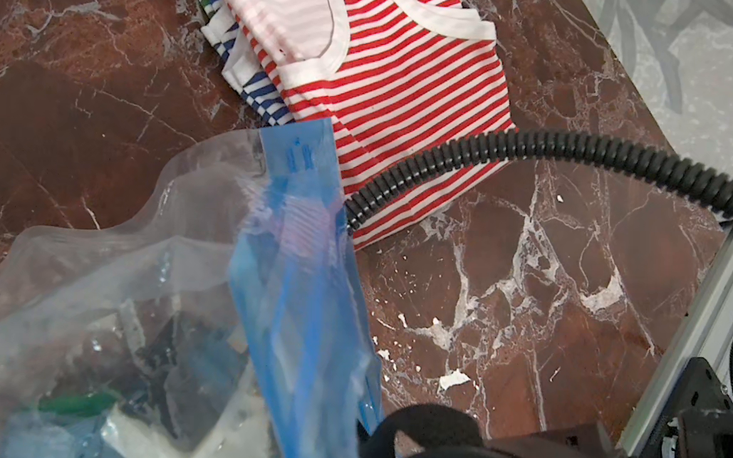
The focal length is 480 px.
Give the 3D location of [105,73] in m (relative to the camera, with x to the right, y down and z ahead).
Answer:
(-0.162, -0.089, 0.286)

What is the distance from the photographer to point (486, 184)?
1.393ft

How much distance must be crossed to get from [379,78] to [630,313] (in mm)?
326

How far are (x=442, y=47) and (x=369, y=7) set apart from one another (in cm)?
6.4

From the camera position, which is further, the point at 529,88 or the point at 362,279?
the point at 529,88

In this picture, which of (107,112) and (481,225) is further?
(481,225)

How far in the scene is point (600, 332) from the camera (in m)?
0.452

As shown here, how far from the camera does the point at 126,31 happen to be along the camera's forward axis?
0.980 ft

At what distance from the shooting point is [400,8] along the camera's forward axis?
0.374m

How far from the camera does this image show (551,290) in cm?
43.3

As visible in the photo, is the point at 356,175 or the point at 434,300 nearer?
the point at 356,175

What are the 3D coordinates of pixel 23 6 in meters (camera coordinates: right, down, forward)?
(-0.204, -0.123, 0.271)

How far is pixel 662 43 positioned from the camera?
58.3 cm

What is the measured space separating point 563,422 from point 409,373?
0.153 meters

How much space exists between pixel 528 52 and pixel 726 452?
422 mm

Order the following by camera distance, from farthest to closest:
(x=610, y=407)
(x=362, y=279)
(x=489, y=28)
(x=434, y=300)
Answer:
(x=610, y=407), (x=489, y=28), (x=434, y=300), (x=362, y=279)

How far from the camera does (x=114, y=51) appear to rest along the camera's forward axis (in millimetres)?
292

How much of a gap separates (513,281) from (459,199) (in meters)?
0.080

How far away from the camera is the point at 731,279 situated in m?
0.576

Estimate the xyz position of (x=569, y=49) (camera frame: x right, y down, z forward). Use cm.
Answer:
(20.9, -17.4, 52.6)

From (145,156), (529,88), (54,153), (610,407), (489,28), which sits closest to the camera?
(54,153)

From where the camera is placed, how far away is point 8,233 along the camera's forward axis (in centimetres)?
24.2

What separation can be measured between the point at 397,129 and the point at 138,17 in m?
0.186
